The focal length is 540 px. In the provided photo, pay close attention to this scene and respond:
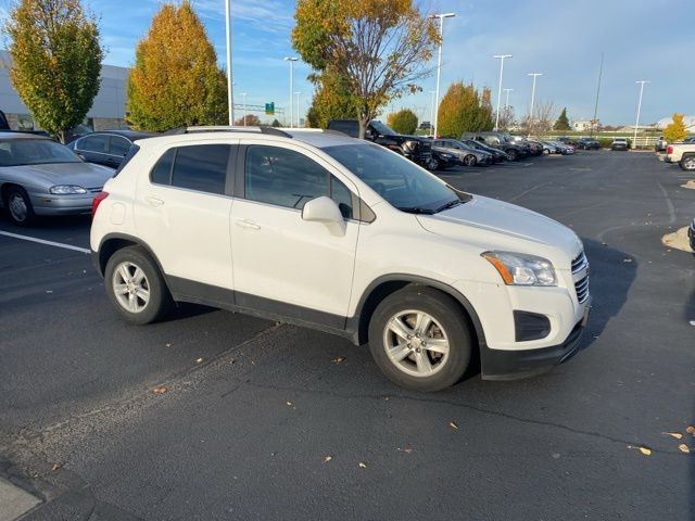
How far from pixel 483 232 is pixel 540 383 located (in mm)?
1260

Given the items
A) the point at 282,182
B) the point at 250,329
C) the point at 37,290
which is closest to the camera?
the point at 282,182

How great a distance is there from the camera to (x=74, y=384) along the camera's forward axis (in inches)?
154

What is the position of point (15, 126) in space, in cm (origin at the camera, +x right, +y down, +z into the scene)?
(-2274, -919, 3688)

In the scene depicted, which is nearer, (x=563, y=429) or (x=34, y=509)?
(x=34, y=509)

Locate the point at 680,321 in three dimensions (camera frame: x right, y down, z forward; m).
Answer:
(3.28, 0.60, 5.30)

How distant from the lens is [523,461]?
3.08 metres

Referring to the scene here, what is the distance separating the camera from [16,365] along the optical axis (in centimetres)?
421

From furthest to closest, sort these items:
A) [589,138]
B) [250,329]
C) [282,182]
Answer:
[589,138]
[250,329]
[282,182]

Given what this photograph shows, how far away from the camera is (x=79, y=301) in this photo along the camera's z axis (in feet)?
18.7

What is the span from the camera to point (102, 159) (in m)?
13.0

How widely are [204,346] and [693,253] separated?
292 inches

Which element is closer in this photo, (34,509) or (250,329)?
(34,509)

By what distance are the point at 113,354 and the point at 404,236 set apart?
2.61 metres

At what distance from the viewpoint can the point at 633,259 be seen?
787 cm

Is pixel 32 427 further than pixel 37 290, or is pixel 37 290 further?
pixel 37 290

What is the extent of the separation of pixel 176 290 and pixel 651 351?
4.14 m

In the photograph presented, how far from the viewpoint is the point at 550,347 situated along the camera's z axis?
356 cm

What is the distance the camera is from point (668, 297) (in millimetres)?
6051

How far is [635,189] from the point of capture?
19.2 metres

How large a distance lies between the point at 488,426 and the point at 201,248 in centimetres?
265

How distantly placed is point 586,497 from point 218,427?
2147 millimetres

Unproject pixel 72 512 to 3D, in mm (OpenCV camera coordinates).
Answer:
(-1340, 1229, 2619)
